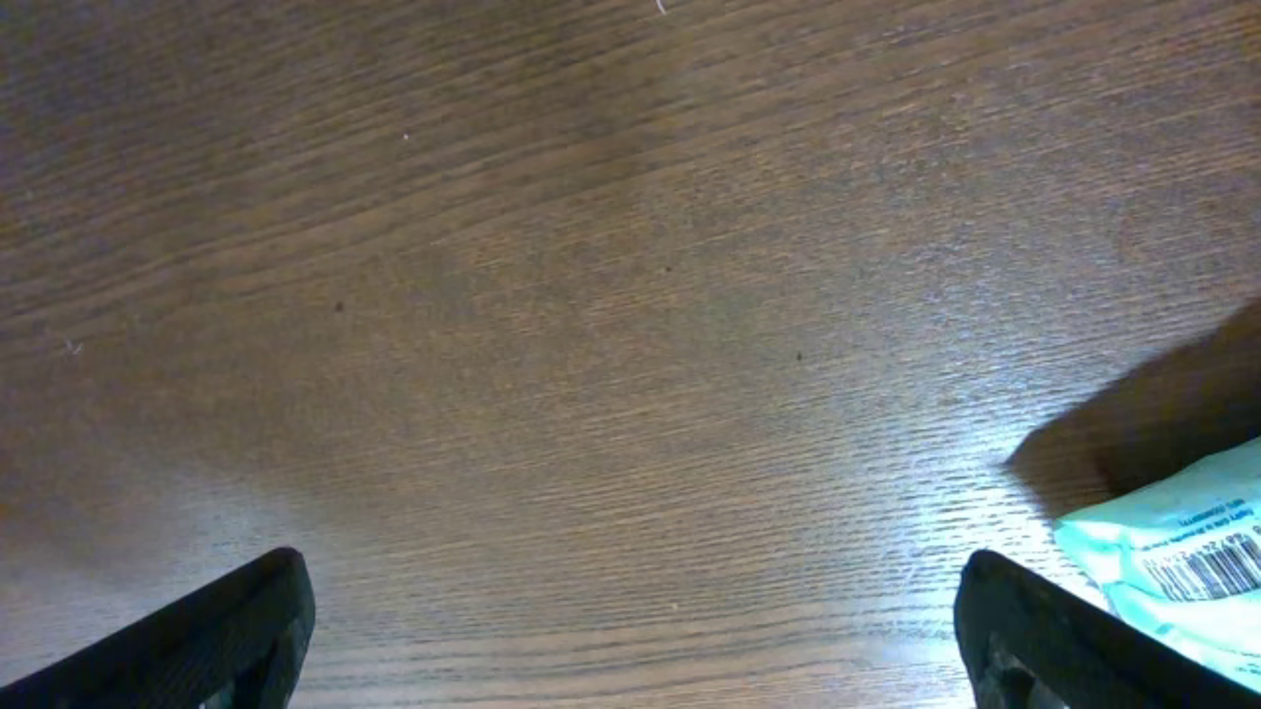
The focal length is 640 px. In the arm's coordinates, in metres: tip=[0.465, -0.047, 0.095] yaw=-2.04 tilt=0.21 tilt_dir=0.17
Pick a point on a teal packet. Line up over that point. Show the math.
Teal packet: at (1183, 552)
Going straight down, the gripper lands at: (668, 381)
Offset right in the image ~ 0.129 m
Offset up in the image ~ -0.028 m
Image right, in the arm's axes = (cos(yaw), sin(yaw)) = (cos(-2.04), sin(-2.04)) = (-0.452, -0.892)
Image up, in the arm's axes = (-sin(yaw), cos(yaw)) = (0.892, -0.452)
Move = offset right * image right + offset up * image up = 0.129 * (-0.452, -0.892) + (-0.028) * (0.892, -0.452) = (-0.083, -0.102) m
Target = tip + move = (0.465, -0.047) + (-0.083, -0.102) = (0.382, -0.149) m
Length of the move = sqrt((-0.083)**2 + (-0.102)**2) = 0.132 m
Lined up before the move (within 0.02 m)? 0.132 >= 0.02, so no
